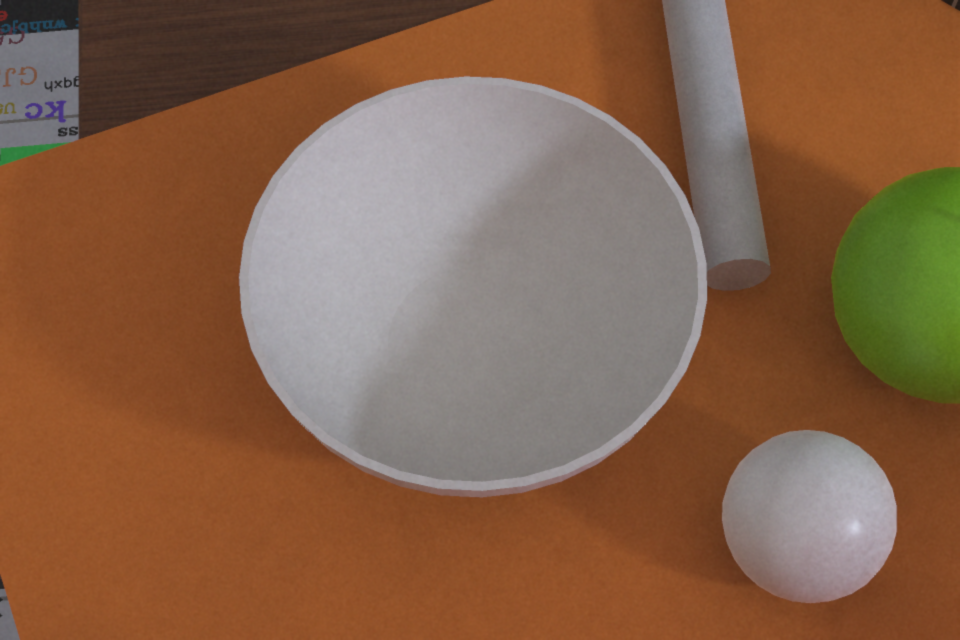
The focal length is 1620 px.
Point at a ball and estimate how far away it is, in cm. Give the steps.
Pixel: (809, 516)
Edges: (748, 455), (871, 578)
Size in pixels = sqrt((871 - 748)**2 + (578 - 455)**2) = 174 px
Actual size ~ 5.5 cm
Distance from the camera = focal length * actual size / size in pixels = 1620 * 5.5 / 174 = 51.2 cm
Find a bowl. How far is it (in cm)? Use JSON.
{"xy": [473, 285], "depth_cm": 60.1}
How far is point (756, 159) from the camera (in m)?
0.631
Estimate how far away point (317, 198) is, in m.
0.578
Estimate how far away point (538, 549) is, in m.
0.560
